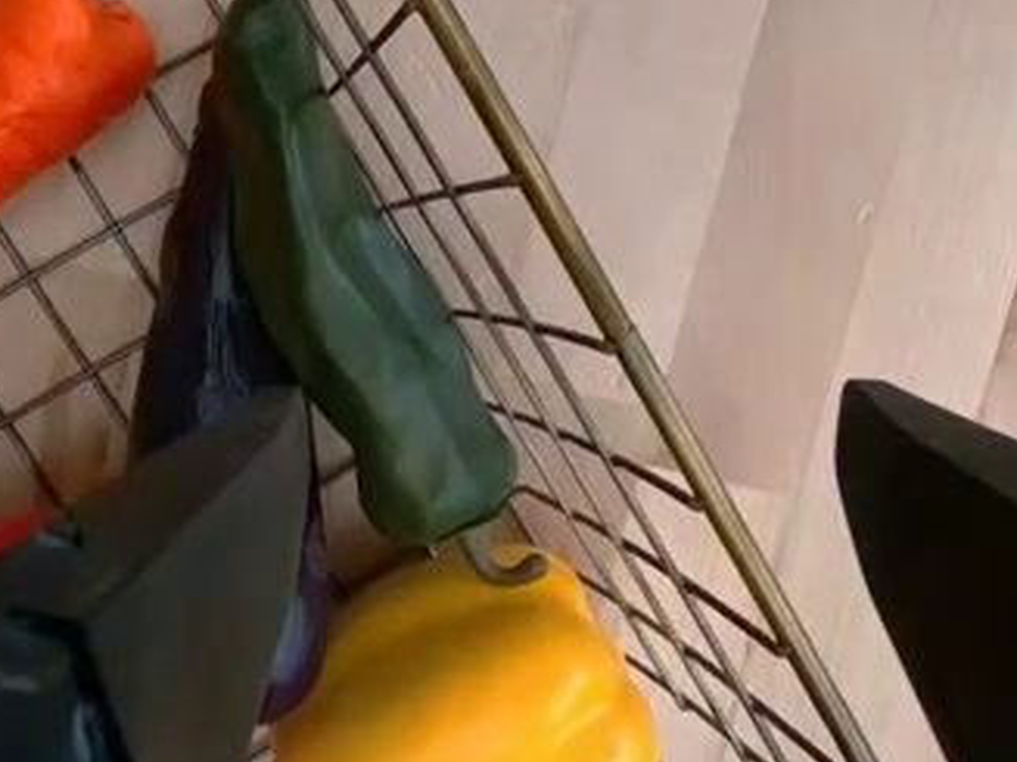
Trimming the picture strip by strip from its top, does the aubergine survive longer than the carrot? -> yes
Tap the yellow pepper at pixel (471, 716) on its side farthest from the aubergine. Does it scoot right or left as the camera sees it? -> left
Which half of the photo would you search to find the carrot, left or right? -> left
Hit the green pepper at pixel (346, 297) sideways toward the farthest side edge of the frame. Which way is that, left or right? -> right
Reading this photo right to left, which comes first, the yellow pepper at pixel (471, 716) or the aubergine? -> the yellow pepper
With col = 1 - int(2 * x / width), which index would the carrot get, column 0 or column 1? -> column 1
